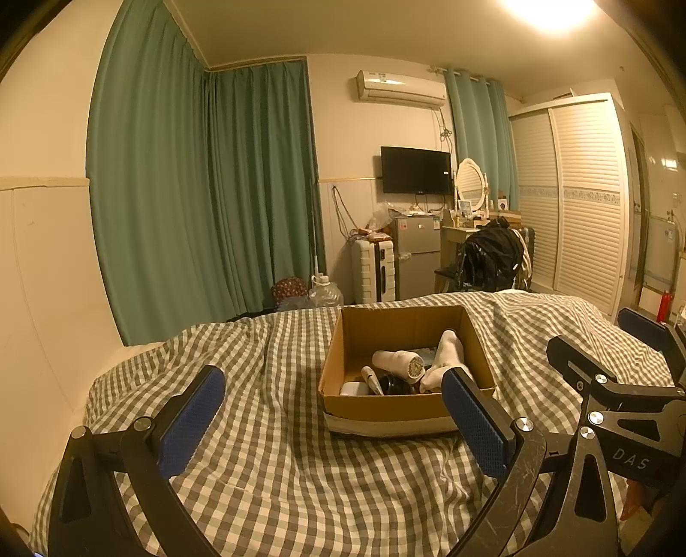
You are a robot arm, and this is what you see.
Along the viewing direction, how far away is the point at (140, 228)? A rough figure will do. Say it as you would aloud. Nine hundred five millimetres.
What is the direct line distance between the checked bed at (266, 471) and the point at (508, 148)? A rough figure will do. Say it as you would aloud. Three thousand three hundred seventy-five millimetres.
